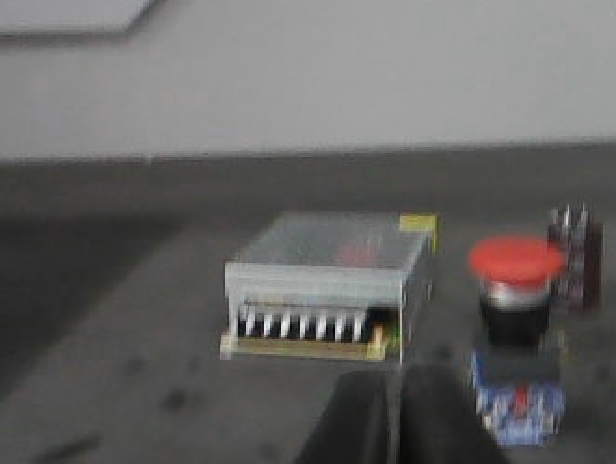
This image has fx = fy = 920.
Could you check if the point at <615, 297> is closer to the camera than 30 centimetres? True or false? False
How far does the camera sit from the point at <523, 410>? 37.2 centimetres
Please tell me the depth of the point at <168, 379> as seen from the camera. 45.8 centimetres
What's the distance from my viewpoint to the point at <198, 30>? 94.7 centimetres
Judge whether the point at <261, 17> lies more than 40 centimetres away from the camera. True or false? True
